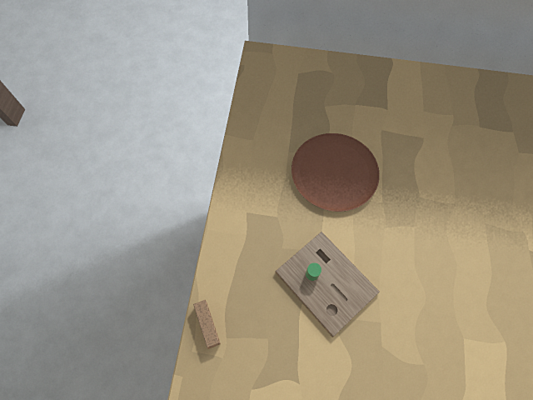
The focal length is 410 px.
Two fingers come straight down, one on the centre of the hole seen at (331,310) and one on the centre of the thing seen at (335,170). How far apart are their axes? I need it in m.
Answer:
approximately 0.207 m
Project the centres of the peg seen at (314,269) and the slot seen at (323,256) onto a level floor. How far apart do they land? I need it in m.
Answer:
approximately 0.030 m
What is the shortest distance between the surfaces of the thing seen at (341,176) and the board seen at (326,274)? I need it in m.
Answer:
approximately 0.034 m
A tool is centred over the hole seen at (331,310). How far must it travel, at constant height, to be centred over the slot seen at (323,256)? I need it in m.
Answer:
approximately 0.073 m
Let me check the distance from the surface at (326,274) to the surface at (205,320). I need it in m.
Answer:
approximately 0.171 m
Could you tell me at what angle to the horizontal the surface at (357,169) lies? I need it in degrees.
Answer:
approximately 0 degrees
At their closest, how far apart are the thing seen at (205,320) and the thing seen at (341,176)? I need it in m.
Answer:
approximately 0.201 m
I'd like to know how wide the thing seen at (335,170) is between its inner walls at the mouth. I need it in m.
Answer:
approximately 0.131 m
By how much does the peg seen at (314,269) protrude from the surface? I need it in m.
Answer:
approximately 0.024 m
